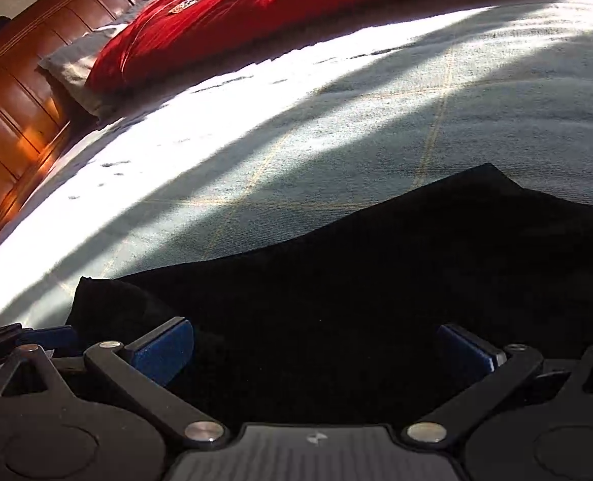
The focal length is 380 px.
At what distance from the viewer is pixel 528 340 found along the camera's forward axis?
0.144 m

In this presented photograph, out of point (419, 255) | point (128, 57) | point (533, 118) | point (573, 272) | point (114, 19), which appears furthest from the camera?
point (114, 19)

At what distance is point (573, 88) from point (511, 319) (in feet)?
0.711

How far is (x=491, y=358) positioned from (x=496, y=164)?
17.9 cm

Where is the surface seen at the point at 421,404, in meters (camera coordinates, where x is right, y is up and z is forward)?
(0.055, -0.074, 0.152)

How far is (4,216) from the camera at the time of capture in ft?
3.242

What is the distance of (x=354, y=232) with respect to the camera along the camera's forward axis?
0.760 feet

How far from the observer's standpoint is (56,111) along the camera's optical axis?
1119 millimetres

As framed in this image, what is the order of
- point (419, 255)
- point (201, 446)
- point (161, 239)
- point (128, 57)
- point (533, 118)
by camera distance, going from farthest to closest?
point (128, 57)
point (161, 239)
point (533, 118)
point (419, 255)
point (201, 446)

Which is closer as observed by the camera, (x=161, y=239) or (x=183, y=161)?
(x=161, y=239)

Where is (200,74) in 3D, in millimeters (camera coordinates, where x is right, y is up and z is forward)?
(-214, 361, 754)

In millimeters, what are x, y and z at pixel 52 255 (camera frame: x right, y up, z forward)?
(-411, -26, 539)

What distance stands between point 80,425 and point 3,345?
0.275 m

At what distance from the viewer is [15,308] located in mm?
506

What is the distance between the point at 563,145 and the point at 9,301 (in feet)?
2.653

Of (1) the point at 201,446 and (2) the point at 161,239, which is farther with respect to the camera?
(2) the point at 161,239

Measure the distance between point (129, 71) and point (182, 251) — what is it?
34.74 inches

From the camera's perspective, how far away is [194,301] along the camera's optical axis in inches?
10.79

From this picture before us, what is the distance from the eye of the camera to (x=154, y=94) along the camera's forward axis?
2.856ft

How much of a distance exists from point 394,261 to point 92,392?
170 millimetres

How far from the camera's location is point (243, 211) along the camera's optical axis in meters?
0.331

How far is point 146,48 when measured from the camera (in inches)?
34.69

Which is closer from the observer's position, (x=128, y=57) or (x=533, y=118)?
(x=533, y=118)
